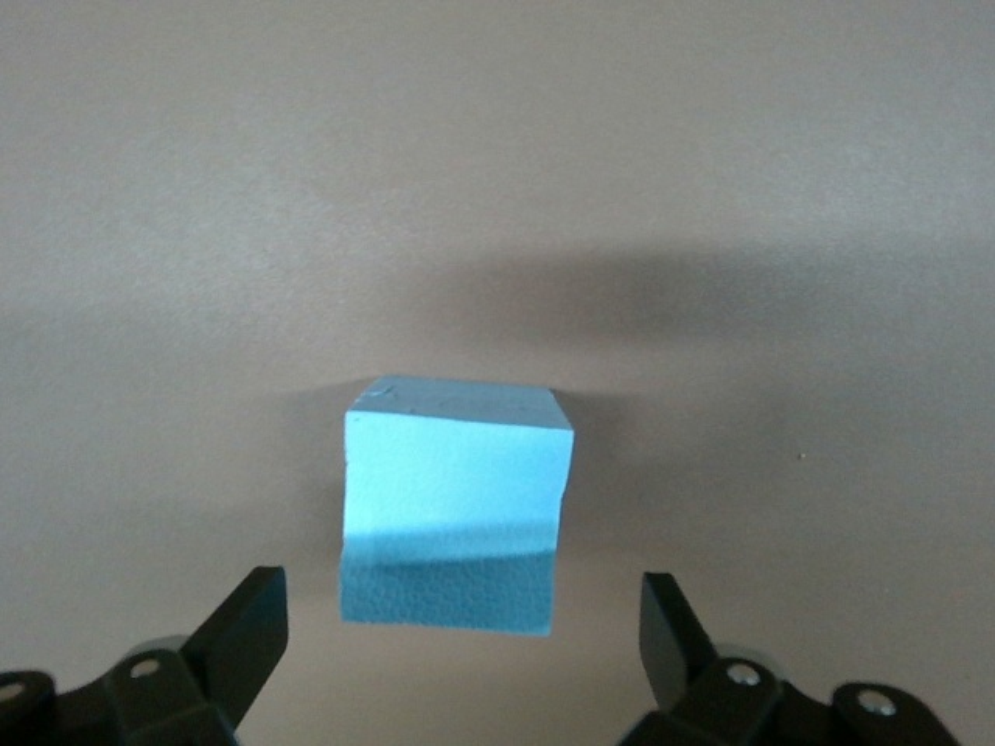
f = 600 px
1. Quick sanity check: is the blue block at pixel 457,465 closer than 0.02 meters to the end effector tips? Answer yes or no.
no
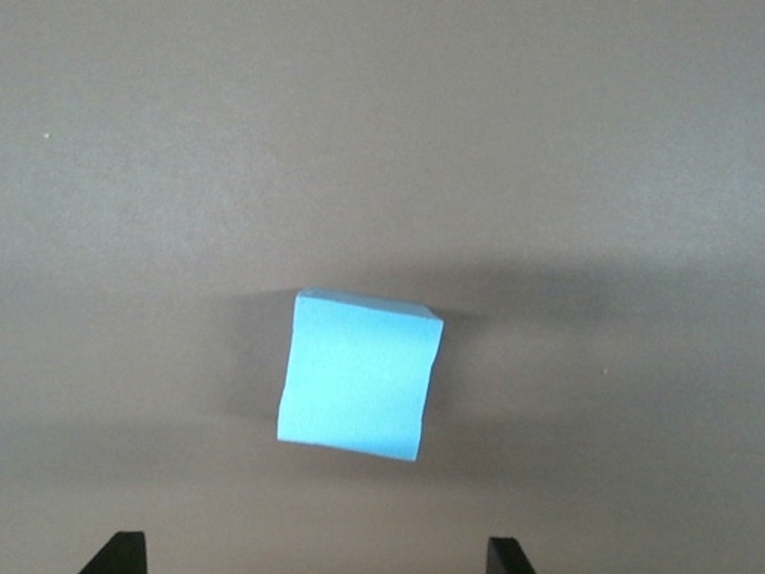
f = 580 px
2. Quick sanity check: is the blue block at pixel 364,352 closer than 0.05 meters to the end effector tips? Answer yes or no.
no
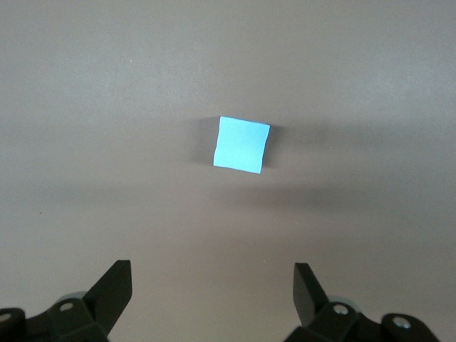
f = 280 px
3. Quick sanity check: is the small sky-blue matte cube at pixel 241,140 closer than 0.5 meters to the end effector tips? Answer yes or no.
yes
